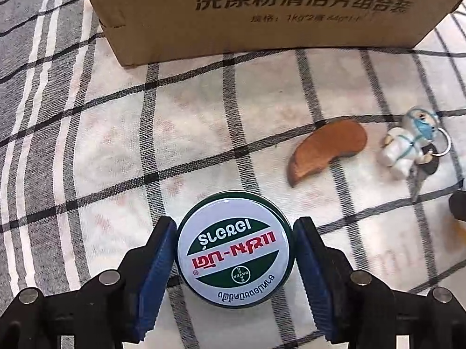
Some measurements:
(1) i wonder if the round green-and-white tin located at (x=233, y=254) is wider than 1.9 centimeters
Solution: yes
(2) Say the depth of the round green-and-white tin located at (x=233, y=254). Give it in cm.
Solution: About 10.5 centimeters.
